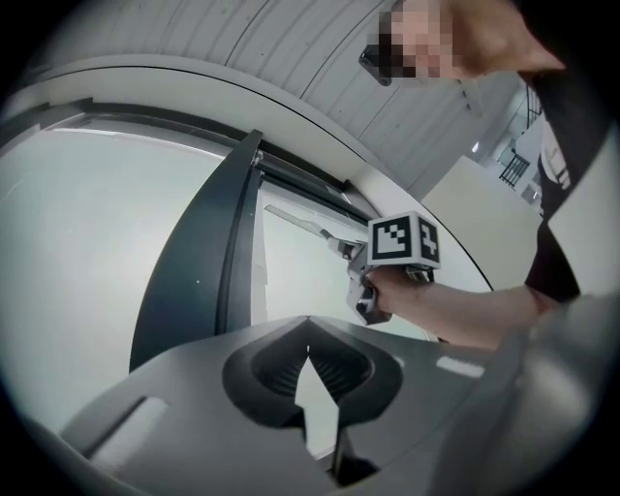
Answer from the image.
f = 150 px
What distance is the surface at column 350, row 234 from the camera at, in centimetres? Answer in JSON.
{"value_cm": 72.4}
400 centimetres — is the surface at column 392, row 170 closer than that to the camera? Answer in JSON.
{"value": true}
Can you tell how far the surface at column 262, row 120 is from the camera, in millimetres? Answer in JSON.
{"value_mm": 818}
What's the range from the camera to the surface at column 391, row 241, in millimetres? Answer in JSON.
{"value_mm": 162}
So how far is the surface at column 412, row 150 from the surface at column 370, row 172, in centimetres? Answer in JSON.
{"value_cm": 105.3}
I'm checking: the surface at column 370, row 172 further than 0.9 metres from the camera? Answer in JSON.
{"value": true}
